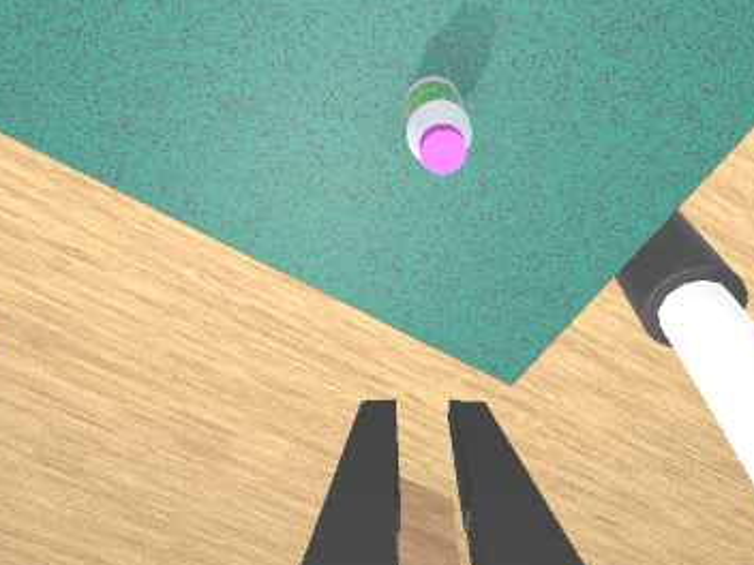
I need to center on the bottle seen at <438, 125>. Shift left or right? right
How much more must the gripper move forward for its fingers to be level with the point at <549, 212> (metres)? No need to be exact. roughly 0.39 metres
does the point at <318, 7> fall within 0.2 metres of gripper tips no
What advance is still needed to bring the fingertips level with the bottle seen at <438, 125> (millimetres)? roughly 294 millimetres
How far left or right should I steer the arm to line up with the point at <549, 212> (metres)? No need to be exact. right 0.14 metres
